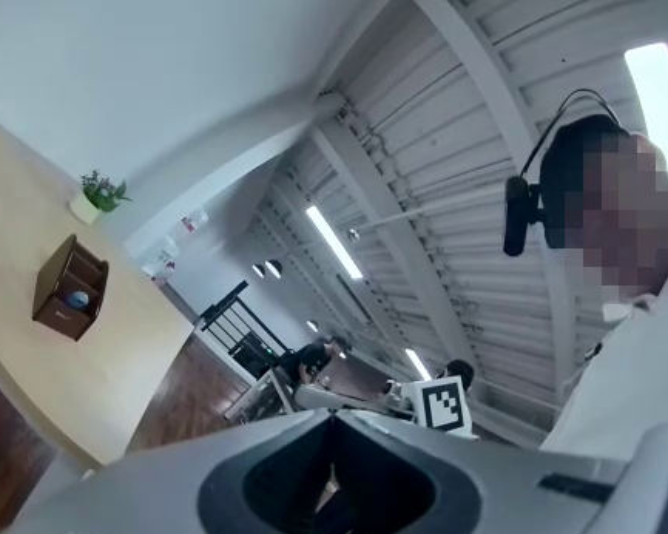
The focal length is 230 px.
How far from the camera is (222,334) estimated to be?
3.674 metres

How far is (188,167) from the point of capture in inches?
56.31

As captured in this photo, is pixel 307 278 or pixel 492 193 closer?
pixel 492 193

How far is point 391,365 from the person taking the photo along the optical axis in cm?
442.0

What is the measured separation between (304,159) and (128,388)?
10.869 ft

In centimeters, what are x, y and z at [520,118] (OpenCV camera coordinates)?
(97.1, -81.7, 94.6)

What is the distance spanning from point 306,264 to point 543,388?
428.2cm

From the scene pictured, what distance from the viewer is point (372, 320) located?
4.516 meters

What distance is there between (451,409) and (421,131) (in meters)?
2.074

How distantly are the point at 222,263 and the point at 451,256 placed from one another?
3.687 m

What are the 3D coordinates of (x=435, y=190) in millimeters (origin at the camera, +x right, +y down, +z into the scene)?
(924, -714, 2017)

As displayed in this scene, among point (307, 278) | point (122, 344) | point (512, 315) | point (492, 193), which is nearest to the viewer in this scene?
point (122, 344)

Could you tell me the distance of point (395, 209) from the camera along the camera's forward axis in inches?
94.88

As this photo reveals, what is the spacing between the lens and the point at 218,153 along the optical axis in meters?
1.519

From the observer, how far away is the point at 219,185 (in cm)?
181.4

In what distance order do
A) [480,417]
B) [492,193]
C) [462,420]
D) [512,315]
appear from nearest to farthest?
[462,420] < [492,193] < [512,315] < [480,417]

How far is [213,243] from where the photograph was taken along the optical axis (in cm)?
398.2

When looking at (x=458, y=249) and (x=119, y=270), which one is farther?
(x=458, y=249)

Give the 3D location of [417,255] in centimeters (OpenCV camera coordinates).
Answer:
(93.7, -14.2, 255.3)

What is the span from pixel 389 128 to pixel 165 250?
232.2 centimetres

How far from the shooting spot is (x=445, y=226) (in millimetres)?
2197

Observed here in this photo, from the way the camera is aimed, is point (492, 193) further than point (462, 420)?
Yes

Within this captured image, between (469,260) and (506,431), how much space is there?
2.816 m
